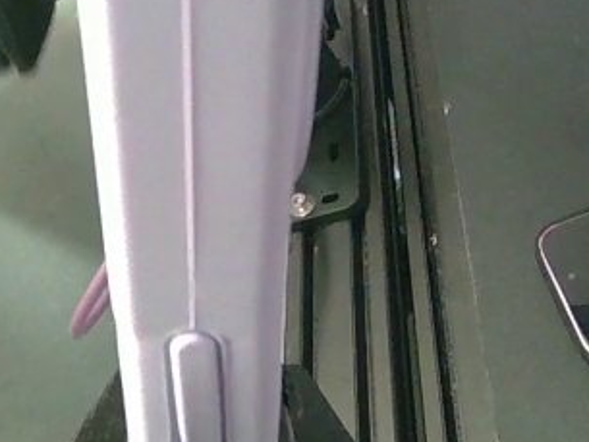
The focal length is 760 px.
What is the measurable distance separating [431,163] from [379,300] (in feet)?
0.295

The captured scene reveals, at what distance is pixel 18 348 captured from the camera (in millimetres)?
508

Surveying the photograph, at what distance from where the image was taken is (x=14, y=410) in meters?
0.476

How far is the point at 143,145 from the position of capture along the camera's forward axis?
49 millimetres

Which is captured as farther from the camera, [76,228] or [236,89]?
[76,228]

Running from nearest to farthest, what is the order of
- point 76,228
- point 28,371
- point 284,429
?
1. point 284,429
2. point 28,371
3. point 76,228

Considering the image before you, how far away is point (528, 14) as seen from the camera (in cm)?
47.2

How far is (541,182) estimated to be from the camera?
0.402 metres

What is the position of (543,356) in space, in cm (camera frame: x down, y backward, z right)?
(5.8, -35.4, 10.7)

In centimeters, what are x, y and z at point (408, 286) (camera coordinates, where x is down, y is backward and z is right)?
(3.3, -40.7, 5.7)

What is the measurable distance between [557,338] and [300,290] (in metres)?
0.132

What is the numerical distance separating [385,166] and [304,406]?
14.97 inches

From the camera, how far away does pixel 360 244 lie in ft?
1.416

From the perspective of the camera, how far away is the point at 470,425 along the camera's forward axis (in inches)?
13.85

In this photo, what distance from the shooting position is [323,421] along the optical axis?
7.9cm

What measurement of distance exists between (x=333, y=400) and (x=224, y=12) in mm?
354

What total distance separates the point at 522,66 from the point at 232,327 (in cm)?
42.7

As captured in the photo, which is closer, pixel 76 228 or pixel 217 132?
pixel 217 132

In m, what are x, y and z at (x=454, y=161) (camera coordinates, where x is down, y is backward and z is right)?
(-0.034, -0.435, 0.088)

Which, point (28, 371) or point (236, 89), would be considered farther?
point (28, 371)

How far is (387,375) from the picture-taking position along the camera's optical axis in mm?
378

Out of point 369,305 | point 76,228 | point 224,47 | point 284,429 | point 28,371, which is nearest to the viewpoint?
point 224,47

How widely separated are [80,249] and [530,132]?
310 millimetres
